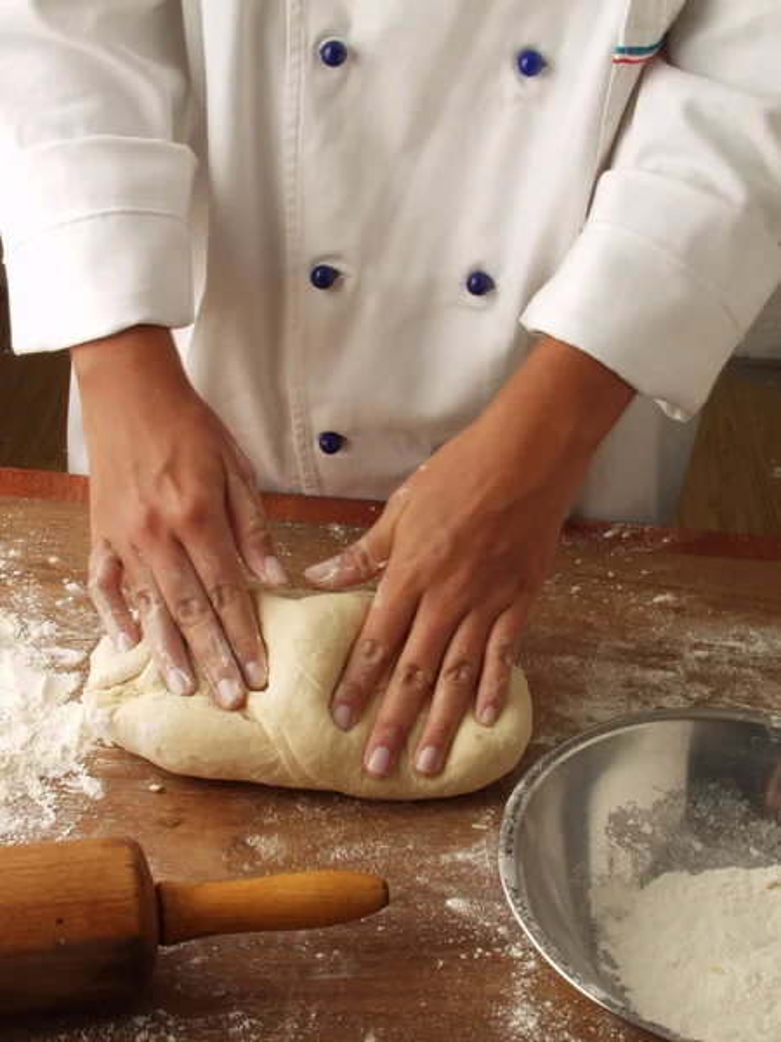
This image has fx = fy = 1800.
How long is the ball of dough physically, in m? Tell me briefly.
A ruler laid along the ball of dough would read about 0.260 meters.

